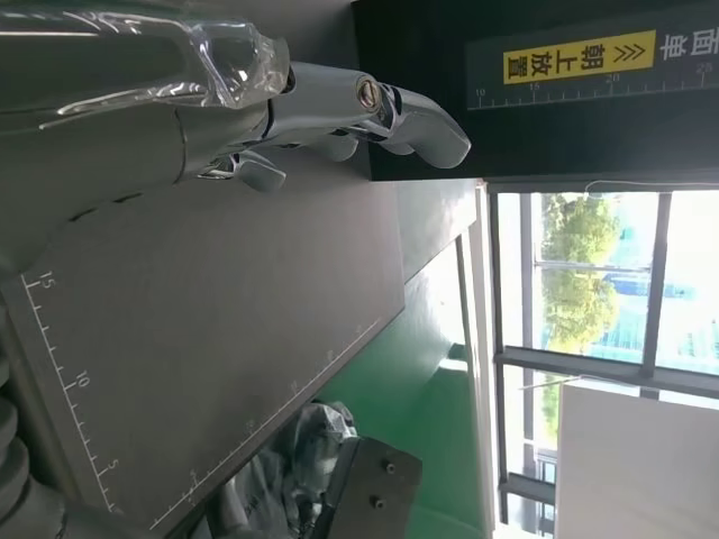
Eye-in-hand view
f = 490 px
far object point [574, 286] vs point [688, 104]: point [574, 286]
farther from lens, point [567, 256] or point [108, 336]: point [567, 256]
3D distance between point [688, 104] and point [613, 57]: 4.6 centimetres
